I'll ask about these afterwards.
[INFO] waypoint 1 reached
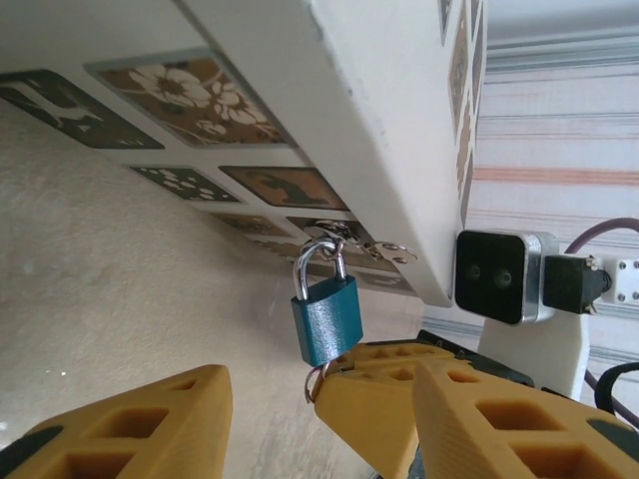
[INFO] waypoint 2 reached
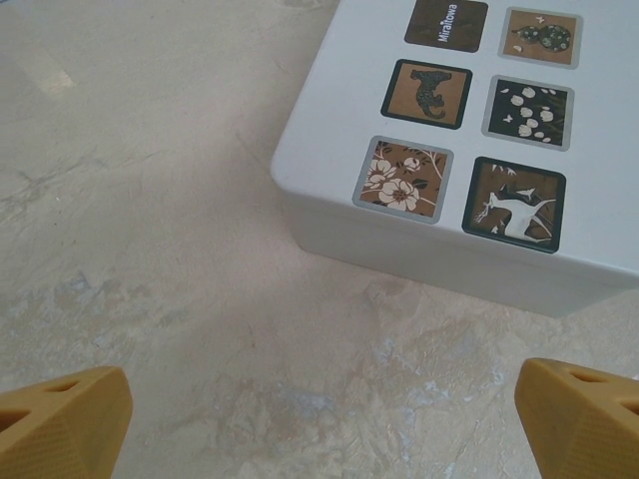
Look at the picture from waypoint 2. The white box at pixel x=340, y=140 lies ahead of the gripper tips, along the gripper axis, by 4.7 inches.
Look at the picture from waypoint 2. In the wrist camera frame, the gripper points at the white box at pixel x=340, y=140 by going up.
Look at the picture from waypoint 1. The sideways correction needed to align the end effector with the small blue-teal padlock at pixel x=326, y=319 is 0.1 inches right.
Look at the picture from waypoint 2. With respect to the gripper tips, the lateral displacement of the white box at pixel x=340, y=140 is 0.4 inches right.
